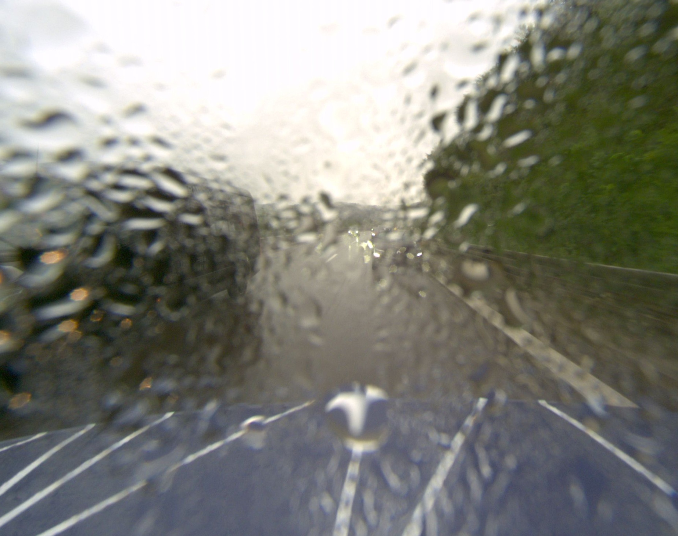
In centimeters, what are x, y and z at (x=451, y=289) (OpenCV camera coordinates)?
(293, 54, 843)

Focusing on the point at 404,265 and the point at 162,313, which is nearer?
the point at 162,313

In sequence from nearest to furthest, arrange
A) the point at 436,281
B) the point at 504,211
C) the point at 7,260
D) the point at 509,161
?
the point at 7,260 → the point at 436,281 → the point at 504,211 → the point at 509,161

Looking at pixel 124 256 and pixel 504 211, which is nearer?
pixel 124 256

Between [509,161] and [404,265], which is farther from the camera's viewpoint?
[509,161]

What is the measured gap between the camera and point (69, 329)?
385 centimetres

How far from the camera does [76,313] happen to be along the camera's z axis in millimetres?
3748

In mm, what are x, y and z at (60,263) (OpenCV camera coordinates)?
(-2758, -69, 3674)

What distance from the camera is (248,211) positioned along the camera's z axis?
28.3 feet

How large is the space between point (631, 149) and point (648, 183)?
2397 mm

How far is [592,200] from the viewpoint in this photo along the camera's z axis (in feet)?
24.6

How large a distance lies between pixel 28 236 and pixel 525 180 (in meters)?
16.5

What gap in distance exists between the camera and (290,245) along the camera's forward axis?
2839cm

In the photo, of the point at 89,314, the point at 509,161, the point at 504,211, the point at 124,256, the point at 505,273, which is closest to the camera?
the point at 89,314

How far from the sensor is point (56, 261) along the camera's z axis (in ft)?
12.0

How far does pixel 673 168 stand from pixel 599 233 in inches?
73.6

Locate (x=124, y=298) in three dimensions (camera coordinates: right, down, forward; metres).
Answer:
(-2.60, 0.34, 4.46)

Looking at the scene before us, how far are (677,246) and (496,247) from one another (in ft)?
13.3

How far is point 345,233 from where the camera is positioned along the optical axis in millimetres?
66594

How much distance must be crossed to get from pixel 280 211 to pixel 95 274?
148 ft

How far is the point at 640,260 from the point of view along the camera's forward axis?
5.94 meters

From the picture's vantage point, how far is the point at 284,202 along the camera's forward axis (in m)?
48.7

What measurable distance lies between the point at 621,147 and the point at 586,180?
1488 mm
